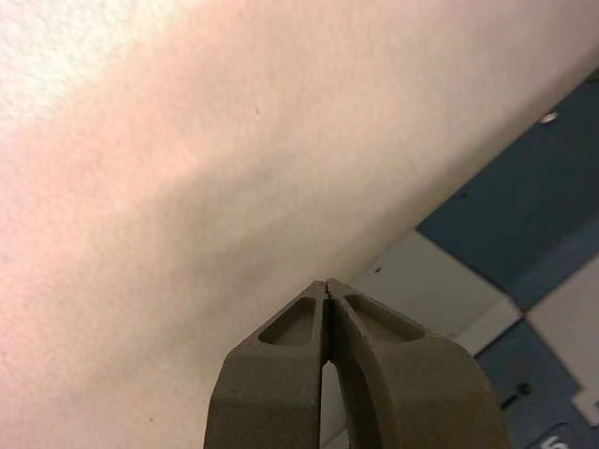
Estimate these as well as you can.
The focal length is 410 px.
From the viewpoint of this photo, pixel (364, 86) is eighteen centimetres away.
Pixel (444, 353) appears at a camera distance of eight centimetres.
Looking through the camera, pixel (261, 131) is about eighteen centimetres away.
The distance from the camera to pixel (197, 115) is eighteen centimetres.
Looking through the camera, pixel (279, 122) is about eighteen centimetres away.
